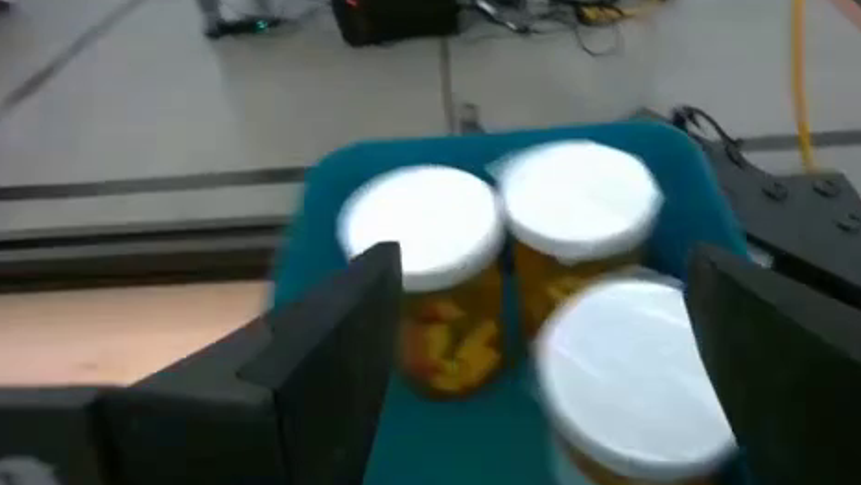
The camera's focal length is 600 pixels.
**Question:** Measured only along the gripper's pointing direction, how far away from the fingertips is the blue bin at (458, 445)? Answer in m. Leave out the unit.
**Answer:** 0.04

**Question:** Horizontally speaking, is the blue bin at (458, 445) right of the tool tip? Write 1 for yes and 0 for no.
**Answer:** 0

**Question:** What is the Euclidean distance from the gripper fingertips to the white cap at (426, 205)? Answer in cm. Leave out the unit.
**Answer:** 7

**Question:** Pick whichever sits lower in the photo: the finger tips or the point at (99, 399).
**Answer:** the point at (99, 399)

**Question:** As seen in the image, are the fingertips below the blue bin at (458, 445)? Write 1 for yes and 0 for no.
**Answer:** 0

